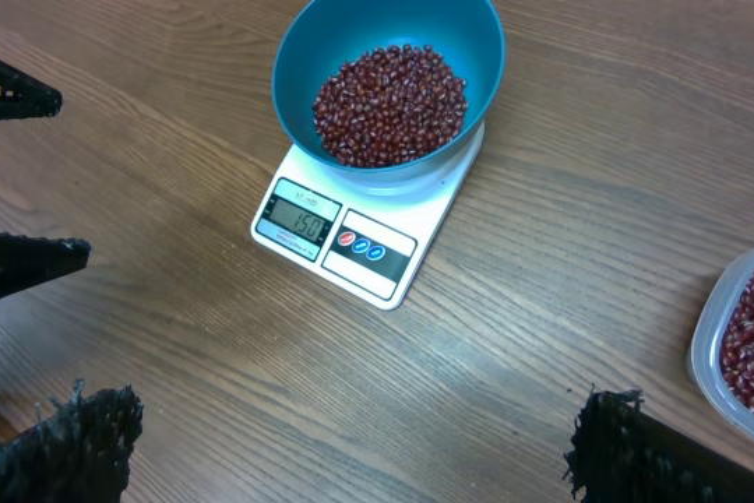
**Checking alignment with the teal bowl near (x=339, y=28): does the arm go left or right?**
left

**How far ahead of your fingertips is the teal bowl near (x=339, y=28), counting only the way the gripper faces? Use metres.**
0.34

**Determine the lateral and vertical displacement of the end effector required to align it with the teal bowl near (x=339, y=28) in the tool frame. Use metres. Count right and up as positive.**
-0.02, 0.08

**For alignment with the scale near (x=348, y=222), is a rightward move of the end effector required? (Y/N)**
N

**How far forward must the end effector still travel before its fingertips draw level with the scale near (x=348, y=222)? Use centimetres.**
29

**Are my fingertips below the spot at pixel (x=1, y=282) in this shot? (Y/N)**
Y

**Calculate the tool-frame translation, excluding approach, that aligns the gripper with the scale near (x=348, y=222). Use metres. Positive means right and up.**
-0.01, -0.07

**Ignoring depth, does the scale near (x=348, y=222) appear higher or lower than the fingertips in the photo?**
higher

